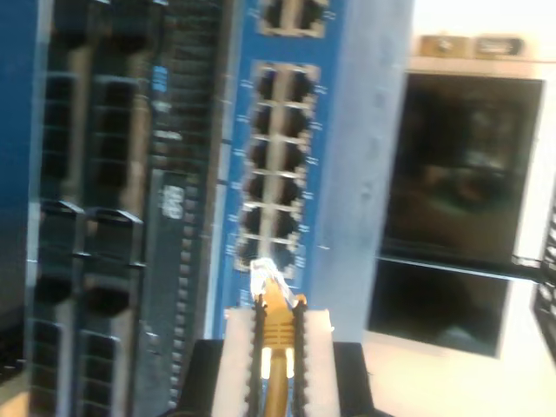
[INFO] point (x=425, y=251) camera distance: 92 centimeters.
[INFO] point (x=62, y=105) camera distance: 23 centimeters.
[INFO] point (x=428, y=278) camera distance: 257 centimeters.
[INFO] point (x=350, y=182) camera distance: 26 centimeters.
